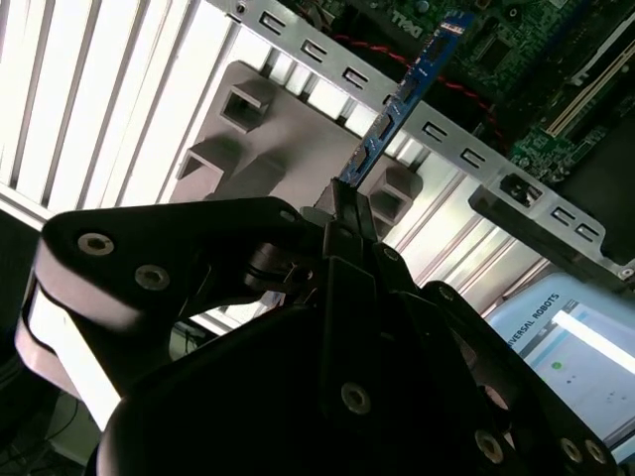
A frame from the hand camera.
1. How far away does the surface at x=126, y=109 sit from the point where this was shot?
It's 38.0 cm away.
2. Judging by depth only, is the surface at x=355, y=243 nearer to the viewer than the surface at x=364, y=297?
nope
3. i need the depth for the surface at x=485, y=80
Depth: 30.9 cm.
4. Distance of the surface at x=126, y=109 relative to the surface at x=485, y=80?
Somewhere around 32.7 cm.
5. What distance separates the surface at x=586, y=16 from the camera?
25.9 cm or so.
